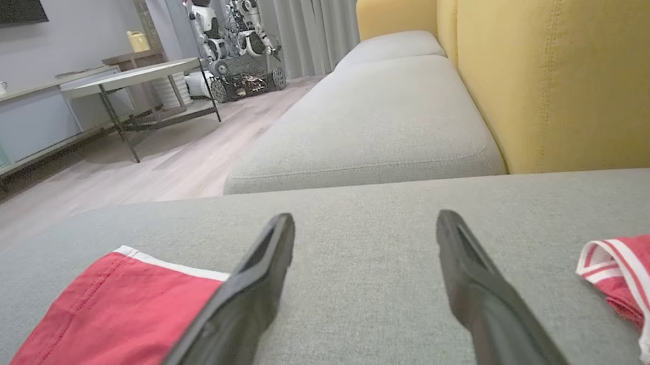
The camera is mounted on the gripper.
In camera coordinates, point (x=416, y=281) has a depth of 0.28 meters.
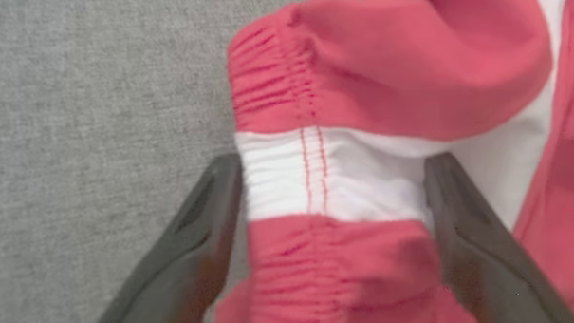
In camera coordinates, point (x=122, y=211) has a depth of 0.13 meters.
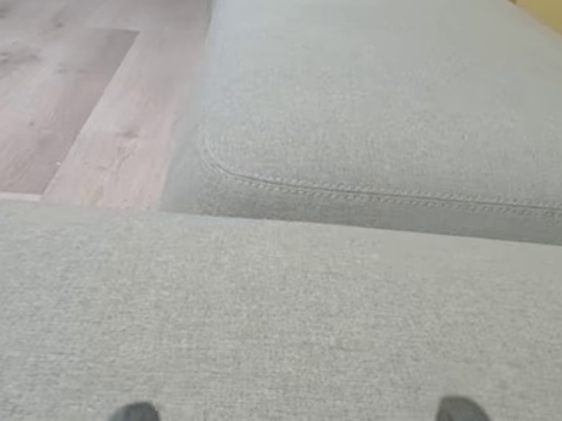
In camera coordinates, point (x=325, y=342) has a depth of 0.29 meters.
